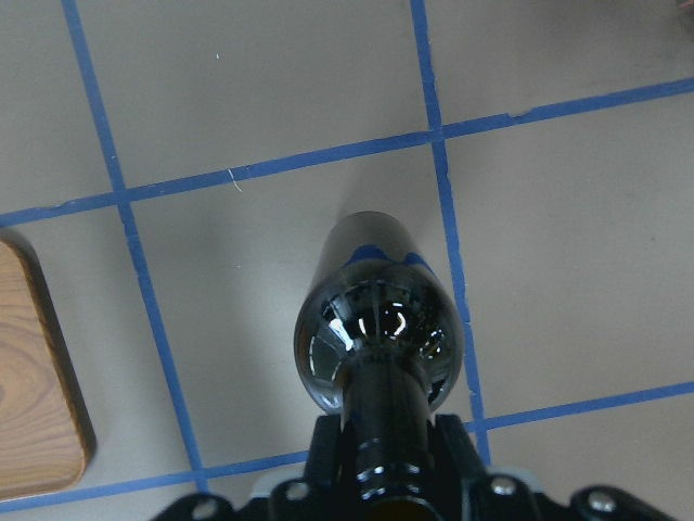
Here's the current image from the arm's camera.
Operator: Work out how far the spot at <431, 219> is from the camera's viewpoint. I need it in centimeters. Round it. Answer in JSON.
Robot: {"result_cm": 38}
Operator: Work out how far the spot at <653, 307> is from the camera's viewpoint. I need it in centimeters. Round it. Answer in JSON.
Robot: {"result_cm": 40}
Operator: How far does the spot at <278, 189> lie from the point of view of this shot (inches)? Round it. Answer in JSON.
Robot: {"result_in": 15}
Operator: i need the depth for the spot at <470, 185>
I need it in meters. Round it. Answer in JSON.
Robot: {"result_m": 0.38}
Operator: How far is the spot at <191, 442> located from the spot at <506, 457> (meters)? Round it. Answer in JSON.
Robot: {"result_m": 0.27}
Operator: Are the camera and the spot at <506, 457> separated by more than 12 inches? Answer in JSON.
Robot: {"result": true}
